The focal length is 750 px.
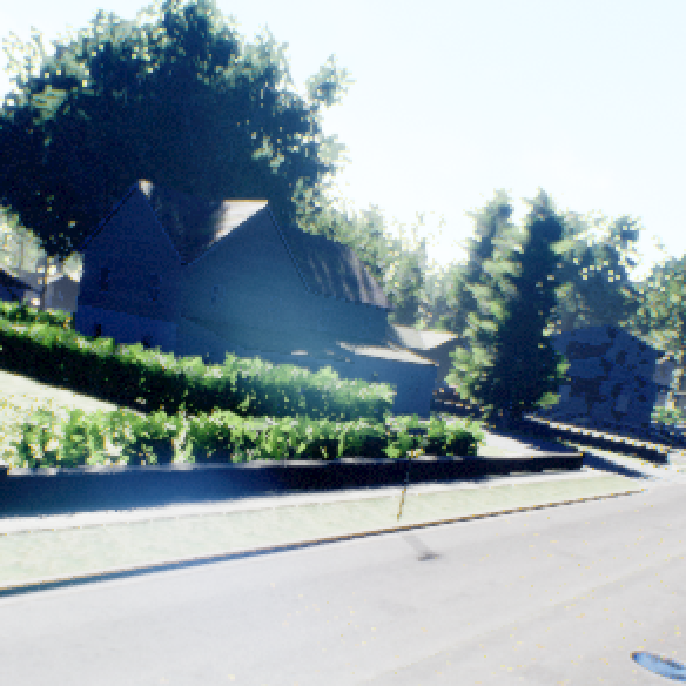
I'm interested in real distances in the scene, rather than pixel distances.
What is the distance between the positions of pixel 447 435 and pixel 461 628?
15892mm

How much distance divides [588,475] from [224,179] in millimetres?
35392

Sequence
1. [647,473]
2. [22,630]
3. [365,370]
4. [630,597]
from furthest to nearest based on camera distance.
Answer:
[365,370], [647,473], [630,597], [22,630]

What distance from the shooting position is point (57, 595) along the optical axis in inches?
402

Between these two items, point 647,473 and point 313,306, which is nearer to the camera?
point 647,473

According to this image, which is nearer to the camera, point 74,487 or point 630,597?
point 74,487

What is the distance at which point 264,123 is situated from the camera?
6460 cm

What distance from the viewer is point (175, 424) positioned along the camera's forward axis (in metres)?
17.5

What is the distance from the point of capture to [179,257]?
41794 mm

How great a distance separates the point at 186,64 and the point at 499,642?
58.3 m

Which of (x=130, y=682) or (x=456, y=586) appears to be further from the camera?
(x=456, y=586)

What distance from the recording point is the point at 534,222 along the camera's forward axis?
52.5 metres

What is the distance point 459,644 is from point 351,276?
46527 mm

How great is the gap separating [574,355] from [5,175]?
57.8 meters

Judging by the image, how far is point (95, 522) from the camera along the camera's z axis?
13.7 meters

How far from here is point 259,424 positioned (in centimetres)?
1994

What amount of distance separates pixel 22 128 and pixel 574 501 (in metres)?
48.9

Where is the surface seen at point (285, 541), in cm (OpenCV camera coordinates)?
(-120, 409, 1490)

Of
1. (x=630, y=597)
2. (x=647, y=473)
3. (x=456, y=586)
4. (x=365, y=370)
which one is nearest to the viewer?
(x=456, y=586)

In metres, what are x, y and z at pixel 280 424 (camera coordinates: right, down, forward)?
(-1.76, 2.30, 20.45)

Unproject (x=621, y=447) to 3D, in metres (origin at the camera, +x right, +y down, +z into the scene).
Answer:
(17.74, 7.07, 50.18)

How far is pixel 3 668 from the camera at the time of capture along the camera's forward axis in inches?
310

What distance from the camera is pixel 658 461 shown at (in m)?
47.8
